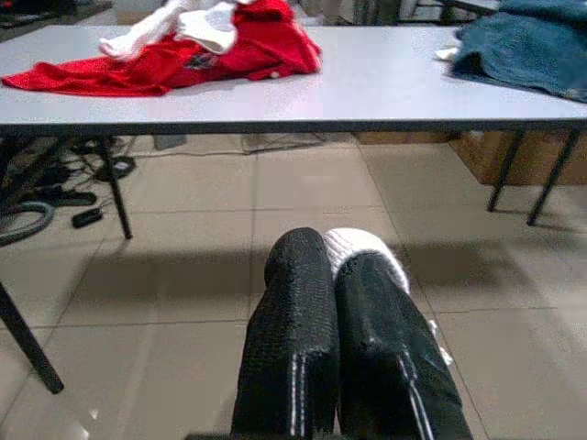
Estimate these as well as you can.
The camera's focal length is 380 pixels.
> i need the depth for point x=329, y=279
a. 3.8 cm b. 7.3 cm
b
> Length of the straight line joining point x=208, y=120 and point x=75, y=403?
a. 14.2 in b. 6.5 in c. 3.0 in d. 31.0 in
d
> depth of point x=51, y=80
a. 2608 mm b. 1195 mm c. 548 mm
c
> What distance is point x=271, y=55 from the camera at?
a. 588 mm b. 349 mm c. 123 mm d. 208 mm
a
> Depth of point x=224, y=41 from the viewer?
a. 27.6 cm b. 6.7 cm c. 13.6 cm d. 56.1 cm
d
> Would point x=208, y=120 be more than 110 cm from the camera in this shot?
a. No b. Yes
a
